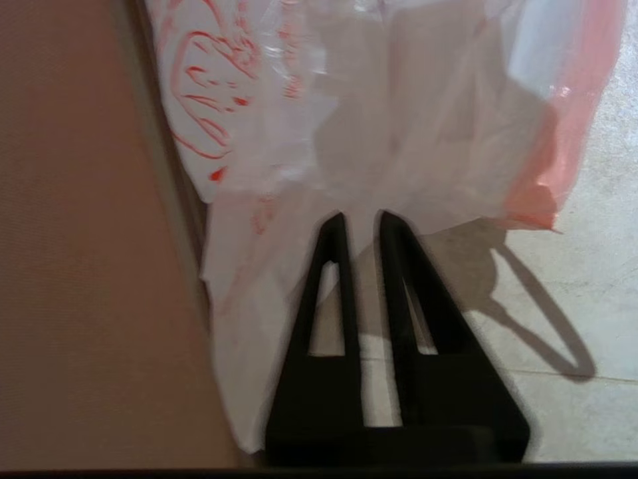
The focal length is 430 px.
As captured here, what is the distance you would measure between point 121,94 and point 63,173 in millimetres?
70

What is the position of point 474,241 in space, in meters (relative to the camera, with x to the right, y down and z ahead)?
(0.102, 0.001, 0.285)

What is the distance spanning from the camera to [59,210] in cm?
24.5

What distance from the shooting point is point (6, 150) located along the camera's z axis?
221mm

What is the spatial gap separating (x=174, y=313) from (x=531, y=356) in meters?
0.257

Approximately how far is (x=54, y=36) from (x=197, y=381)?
251 mm

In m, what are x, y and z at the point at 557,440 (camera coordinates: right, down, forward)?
(0.176, 0.148, 0.316)

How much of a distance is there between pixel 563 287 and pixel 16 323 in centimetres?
31.5

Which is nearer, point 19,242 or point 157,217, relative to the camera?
point 19,242

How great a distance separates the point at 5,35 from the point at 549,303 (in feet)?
1.137

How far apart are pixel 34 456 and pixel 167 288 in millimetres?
124

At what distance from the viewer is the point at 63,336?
9.61 inches

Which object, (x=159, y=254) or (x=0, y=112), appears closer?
(x=0, y=112)

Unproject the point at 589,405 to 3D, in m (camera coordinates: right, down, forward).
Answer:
(0.188, 0.115, 0.296)

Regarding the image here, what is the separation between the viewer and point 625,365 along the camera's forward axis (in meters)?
0.278

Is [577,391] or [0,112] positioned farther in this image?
[577,391]

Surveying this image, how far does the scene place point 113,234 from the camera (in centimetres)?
27.7

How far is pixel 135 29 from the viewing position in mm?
292

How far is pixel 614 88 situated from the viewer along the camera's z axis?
23.9 centimetres

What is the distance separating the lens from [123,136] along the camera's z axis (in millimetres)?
286

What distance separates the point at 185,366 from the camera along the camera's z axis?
33.1 cm
